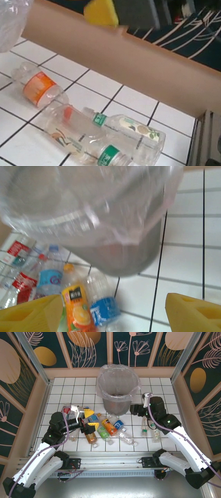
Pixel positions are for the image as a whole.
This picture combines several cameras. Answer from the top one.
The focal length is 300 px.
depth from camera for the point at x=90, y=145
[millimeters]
509
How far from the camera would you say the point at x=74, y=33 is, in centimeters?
86.0
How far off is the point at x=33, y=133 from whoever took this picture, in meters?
0.539
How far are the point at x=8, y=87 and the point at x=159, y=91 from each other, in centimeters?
40.8
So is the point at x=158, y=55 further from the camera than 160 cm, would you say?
no
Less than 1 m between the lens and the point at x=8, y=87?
yes
